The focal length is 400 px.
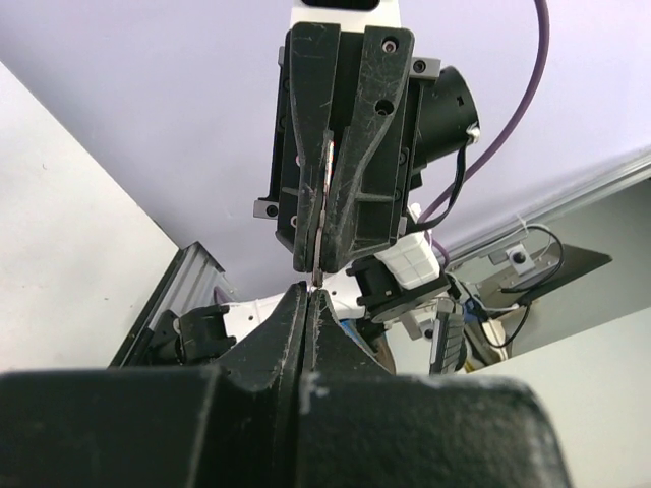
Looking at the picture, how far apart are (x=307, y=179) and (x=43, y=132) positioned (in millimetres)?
665

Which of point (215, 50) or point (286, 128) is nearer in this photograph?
point (286, 128)

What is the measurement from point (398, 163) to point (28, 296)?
0.500 meters

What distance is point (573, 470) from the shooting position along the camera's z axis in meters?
1.876

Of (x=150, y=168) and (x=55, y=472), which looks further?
(x=150, y=168)

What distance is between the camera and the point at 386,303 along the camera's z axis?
0.543 metres

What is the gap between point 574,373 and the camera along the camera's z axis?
2.178 meters

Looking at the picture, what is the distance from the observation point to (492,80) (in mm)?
664

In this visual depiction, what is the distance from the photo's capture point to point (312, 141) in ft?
0.511

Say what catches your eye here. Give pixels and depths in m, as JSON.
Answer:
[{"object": "thin silver metal strip", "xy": [317, 266], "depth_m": 0.131}]

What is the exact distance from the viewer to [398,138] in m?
0.190

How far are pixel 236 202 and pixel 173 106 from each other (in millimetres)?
207

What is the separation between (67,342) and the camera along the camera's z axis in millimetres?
499

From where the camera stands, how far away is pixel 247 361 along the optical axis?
0.080 meters

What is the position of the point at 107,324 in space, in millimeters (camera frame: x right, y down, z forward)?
(-306, 108, 561)

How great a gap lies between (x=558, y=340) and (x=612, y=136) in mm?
2026

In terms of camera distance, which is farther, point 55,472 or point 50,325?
point 50,325

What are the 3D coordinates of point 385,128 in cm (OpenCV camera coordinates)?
(2.6, -5.0, 16.6)
